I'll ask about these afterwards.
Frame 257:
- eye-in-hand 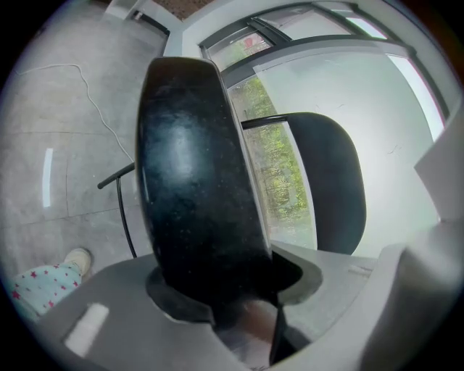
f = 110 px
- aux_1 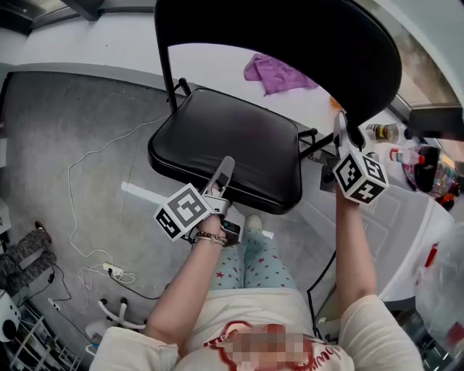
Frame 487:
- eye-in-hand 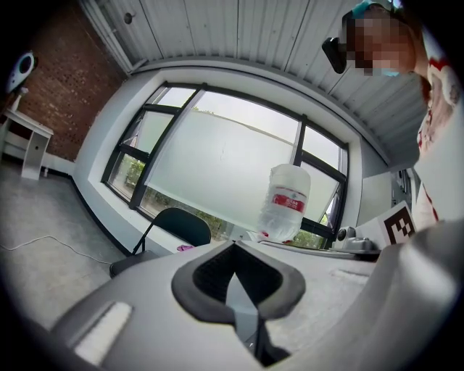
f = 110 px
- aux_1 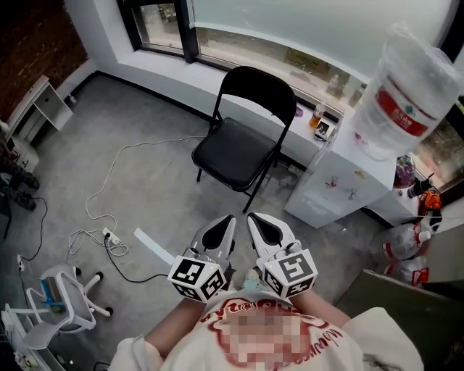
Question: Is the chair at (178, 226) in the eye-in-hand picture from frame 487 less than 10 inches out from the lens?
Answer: no

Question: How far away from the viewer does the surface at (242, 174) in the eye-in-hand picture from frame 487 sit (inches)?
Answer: The camera sees the surface at (242, 174) in the eye-in-hand picture from frame 487 at a depth of 48.0 inches.

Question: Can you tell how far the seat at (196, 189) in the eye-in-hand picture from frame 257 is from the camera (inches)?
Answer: From where the picture was taken, the seat at (196, 189) in the eye-in-hand picture from frame 257 is about 2.4 inches away.

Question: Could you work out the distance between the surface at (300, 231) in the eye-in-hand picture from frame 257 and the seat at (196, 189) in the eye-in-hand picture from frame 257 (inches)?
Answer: Taking depth into account, the surface at (300, 231) in the eye-in-hand picture from frame 257 and the seat at (196, 189) in the eye-in-hand picture from frame 257 are 28.8 inches apart.

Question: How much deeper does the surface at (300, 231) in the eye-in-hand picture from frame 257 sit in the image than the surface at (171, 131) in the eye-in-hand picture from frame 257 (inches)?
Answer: Taking the surface at (171, 131) in the eye-in-hand picture from frame 257 as the reference, the surface at (300, 231) in the eye-in-hand picture from frame 257 is farther away by 20.4 inches.

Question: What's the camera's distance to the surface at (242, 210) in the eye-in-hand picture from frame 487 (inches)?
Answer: The camera depth at the surface at (242, 210) in the eye-in-hand picture from frame 487 is 45.8 inches.

